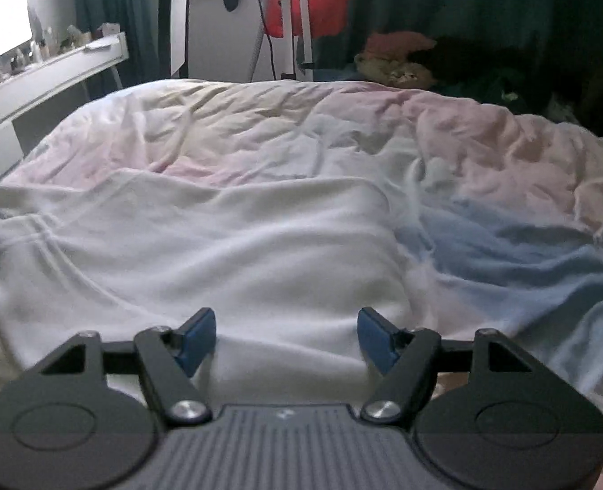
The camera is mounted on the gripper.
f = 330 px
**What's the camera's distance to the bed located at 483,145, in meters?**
It's about 0.411 m away.

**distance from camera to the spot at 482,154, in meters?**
Depth: 0.397 m.

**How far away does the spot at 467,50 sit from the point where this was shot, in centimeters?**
Close to 104.1 cm.

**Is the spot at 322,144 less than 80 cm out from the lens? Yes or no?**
yes

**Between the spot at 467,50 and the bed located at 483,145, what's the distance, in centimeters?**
The distance is about 97.9 cm.

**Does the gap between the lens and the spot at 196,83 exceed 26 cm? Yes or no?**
yes

